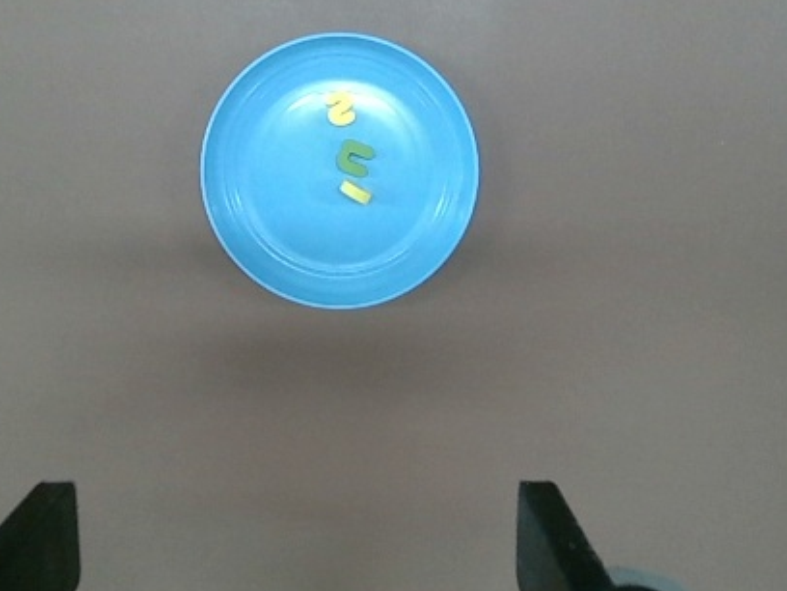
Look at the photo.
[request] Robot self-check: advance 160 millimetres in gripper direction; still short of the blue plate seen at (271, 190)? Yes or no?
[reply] Yes
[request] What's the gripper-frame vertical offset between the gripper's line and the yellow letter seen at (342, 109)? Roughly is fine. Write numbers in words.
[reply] Up one hundred five millimetres
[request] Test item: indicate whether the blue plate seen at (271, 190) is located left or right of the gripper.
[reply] Left
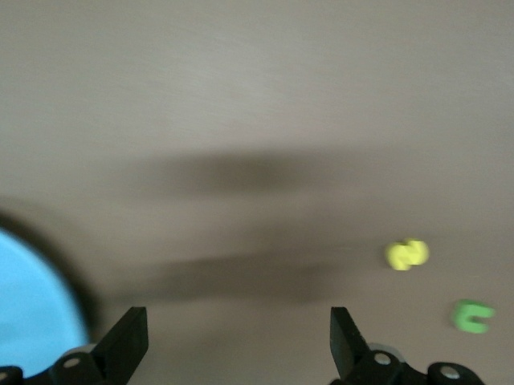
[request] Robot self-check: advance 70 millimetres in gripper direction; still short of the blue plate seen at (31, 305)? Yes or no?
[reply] No
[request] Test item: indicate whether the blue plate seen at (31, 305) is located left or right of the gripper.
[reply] Left
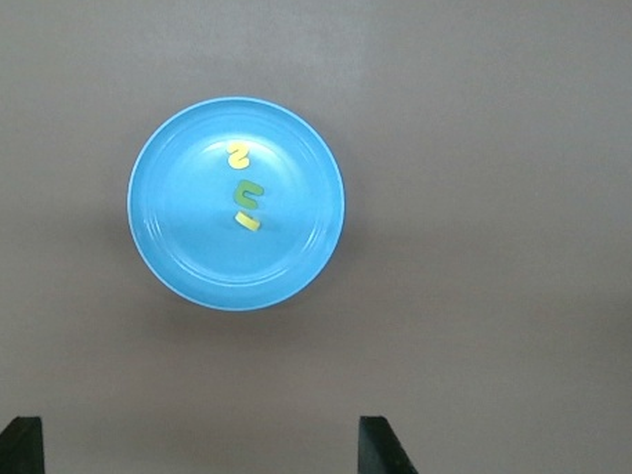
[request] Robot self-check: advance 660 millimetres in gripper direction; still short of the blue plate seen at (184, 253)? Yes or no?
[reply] No
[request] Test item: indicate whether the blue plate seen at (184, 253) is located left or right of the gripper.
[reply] Left
